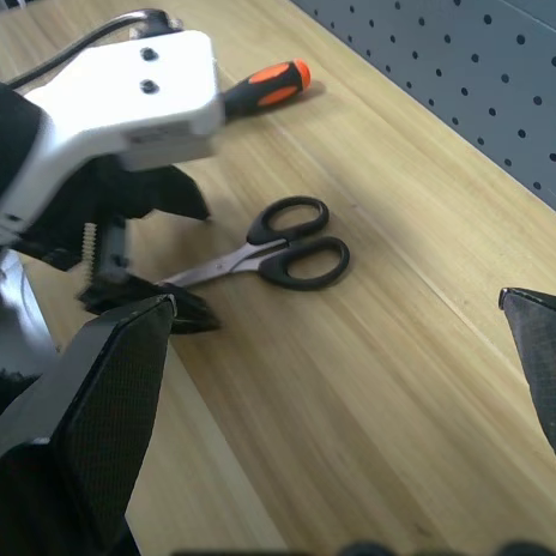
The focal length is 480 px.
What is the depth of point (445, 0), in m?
0.286
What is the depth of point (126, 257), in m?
0.208
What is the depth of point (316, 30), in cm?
40.8
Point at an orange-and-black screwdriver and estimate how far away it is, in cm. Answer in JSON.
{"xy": [266, 86], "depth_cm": 33.8}
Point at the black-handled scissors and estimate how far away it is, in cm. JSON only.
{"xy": [278, 253], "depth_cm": 28.6}
